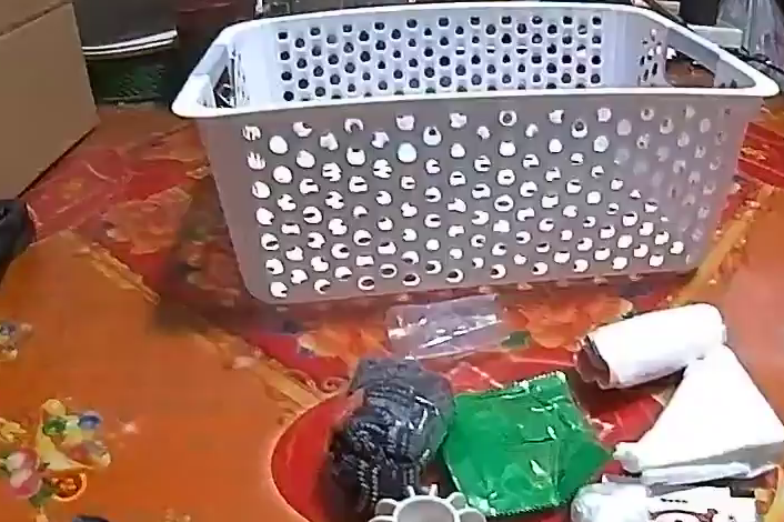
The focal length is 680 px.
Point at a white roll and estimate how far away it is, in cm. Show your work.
Position in the image: (651, 347)
Edges: (640, 313), (662, 378)
Size in pixels = sqrt((662 - 640)^2 + (378 - 313)^2) = 69 px
Real size ≈ 3.3 cm
Depth = focal length * real size / size in pixels = 680 * 3.3 / 69 = 32.5 cm
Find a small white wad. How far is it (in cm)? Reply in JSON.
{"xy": [609, 520], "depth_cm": 22.7}
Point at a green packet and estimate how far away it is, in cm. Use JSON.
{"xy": [520, 441], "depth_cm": 27.9}
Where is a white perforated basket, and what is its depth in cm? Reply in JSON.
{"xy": [468, 168], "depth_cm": 31.3}
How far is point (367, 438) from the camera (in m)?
0.243
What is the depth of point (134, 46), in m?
0.661
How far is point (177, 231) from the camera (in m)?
0.454
